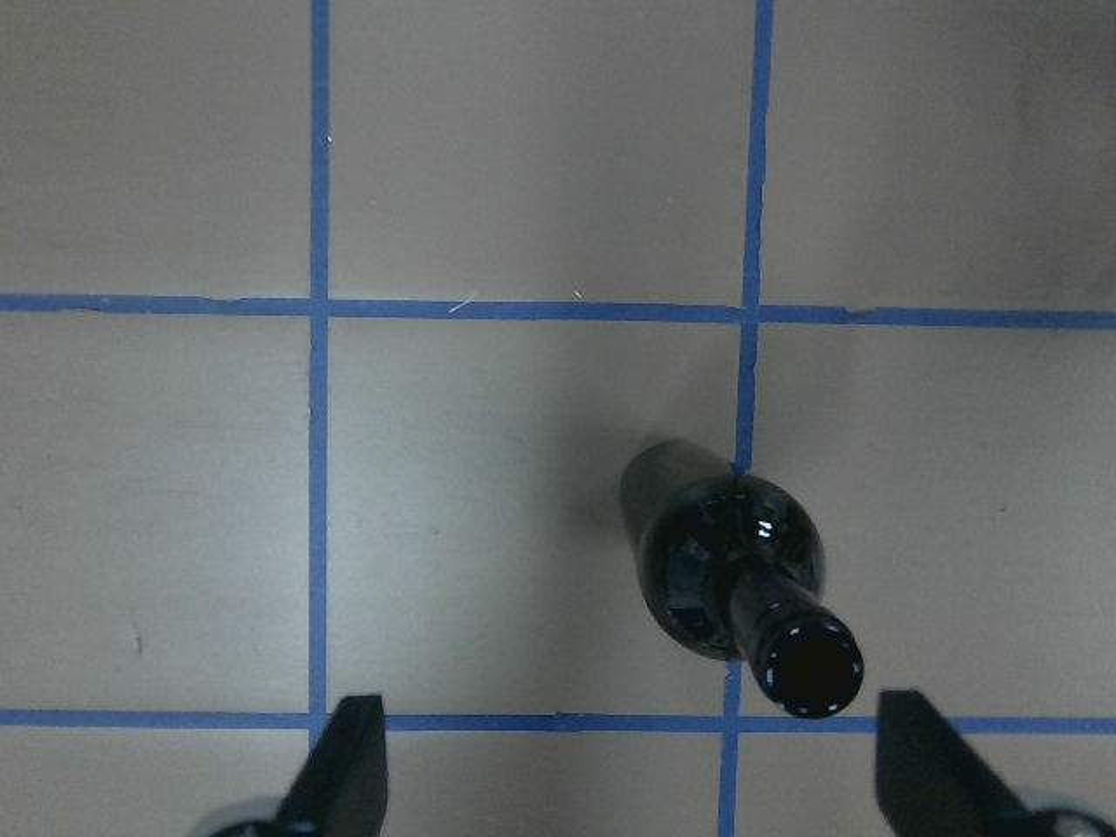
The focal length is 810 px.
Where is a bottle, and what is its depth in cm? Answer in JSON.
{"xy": [729, 562], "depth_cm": 28.1}
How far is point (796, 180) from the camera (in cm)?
44.6
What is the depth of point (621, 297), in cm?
45.0
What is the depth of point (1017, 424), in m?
0.460
